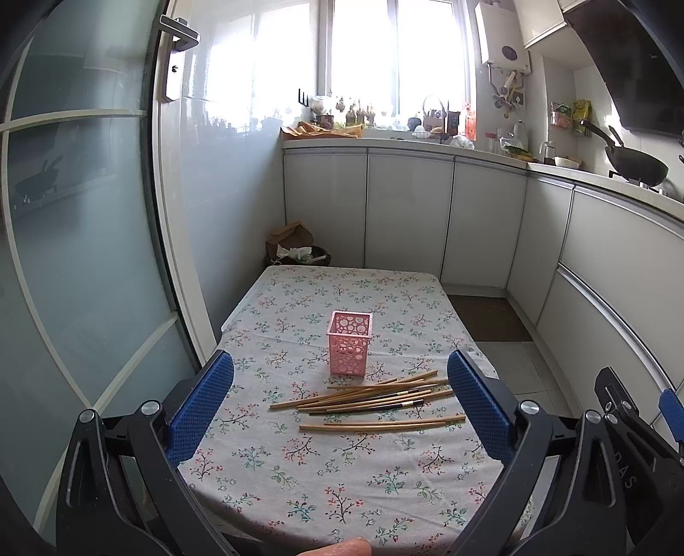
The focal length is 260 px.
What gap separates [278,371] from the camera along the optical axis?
444 mm

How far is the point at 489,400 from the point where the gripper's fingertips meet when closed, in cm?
7.8

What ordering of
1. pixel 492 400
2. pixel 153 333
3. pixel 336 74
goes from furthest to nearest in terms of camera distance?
pixel 336 74
pixel 153 333
pixel 492 400

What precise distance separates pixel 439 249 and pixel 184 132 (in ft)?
3.641

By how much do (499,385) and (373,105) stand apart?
183.6 cm

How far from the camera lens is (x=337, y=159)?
3.524 ft

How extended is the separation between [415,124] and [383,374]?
1536mm

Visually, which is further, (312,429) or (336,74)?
(336,74)

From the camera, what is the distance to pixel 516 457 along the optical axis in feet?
0.143

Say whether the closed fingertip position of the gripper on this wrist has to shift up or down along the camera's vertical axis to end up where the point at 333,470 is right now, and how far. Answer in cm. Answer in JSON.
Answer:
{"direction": "down", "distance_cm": 21.0}

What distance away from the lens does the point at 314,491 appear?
0.806 ft

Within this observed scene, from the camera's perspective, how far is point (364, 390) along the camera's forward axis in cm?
40.5

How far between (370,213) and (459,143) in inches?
29.66

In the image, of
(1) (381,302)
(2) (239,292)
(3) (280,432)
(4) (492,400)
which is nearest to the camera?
(4) (492,400)

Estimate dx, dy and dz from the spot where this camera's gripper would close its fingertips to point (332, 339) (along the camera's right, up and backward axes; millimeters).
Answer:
(-15, -57, -275)

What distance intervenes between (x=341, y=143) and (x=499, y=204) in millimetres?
767

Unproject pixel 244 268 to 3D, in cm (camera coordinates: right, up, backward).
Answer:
(-36.7, 4.5, -94.3)

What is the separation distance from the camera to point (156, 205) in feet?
1.178

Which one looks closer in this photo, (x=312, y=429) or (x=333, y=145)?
(x=312, y=429)

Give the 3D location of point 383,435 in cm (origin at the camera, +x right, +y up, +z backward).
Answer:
(5.8, -22.2, -32.8)

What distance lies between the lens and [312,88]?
4.609 feet

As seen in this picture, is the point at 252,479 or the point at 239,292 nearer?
the point at 252,479

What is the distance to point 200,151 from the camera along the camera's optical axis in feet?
1.969

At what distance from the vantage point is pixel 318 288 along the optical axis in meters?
0.725

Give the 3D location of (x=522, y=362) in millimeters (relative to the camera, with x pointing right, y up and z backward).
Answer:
(720, -327, -837)

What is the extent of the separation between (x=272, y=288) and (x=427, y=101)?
157.6cm

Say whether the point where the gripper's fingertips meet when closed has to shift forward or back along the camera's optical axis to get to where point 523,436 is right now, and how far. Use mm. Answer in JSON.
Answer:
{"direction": "back", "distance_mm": 80}
